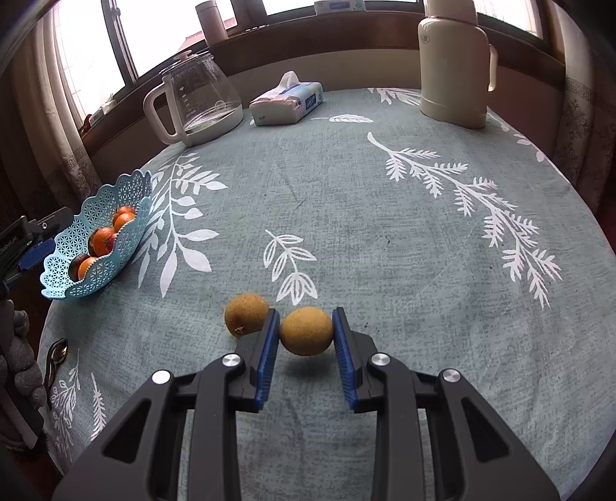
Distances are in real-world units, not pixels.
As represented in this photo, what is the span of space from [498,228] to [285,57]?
61.7 centimetres

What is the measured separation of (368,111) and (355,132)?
0.10 metres

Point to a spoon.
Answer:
(55, 353)

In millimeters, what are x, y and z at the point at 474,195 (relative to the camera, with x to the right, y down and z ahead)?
(157, -55, 175)

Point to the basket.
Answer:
(112, 228)

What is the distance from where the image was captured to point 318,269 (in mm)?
163

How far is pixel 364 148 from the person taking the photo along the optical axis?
25.3 cm

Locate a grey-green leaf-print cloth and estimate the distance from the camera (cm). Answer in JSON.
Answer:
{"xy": [347, 199], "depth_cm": 20.3}

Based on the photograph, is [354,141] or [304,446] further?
[354,141]

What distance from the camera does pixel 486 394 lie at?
0.269 ft

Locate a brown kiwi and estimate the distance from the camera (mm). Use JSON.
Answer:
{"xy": [307, 331], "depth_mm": 107}

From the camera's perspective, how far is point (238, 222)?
0.21m

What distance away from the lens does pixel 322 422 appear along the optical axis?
0.10 m

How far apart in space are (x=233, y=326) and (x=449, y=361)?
125 mm

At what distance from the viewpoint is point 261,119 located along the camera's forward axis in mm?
372

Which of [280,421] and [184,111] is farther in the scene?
[184,111]

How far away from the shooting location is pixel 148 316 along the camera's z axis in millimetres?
163

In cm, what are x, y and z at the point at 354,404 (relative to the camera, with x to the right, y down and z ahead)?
(1.6, 4.8, 6.4)

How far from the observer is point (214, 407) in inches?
2.12

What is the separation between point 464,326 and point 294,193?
0.602ft
